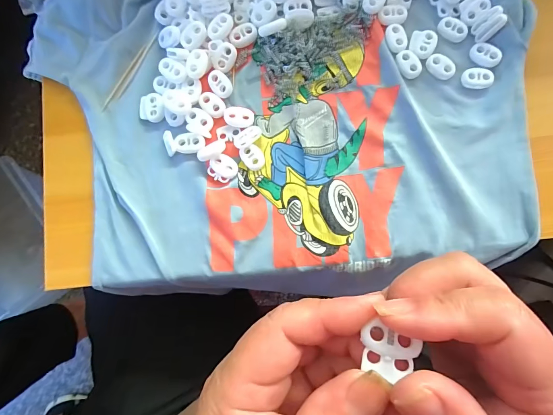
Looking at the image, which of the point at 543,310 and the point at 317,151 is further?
the point at 543,310

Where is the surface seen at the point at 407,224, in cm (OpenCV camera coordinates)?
(9.5, 1.2, 22.2)

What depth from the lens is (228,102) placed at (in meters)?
0.245

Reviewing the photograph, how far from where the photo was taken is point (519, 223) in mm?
216

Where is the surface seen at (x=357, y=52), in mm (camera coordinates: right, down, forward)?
(63, -120, 240)

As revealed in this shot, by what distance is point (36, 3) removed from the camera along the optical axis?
0.857ft

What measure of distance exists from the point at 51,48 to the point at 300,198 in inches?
9.25

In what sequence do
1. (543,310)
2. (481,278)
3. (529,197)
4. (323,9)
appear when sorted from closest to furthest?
(481,278) < (529,197) < (323,9) < (543,310)

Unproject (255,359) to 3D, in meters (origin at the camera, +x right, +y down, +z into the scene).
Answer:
(-0.008, 0.057, 0.120)

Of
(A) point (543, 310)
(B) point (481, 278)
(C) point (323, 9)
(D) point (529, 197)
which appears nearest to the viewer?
(B) point (481, 278)

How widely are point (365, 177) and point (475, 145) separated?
84 mm

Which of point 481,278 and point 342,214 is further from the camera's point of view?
point 342,214

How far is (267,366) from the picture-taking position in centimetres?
11.9

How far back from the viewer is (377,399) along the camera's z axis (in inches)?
4.36

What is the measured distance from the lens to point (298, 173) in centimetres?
23.6

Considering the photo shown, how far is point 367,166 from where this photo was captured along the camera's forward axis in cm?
23.1

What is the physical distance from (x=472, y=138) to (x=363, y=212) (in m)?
0.098

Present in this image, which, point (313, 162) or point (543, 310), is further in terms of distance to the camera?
point (543, 310)

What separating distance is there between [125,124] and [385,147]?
0.201 m

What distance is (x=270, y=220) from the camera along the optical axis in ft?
0.765

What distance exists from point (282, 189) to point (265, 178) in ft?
0.050

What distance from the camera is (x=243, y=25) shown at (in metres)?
0.243

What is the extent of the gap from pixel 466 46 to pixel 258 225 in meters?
0.209
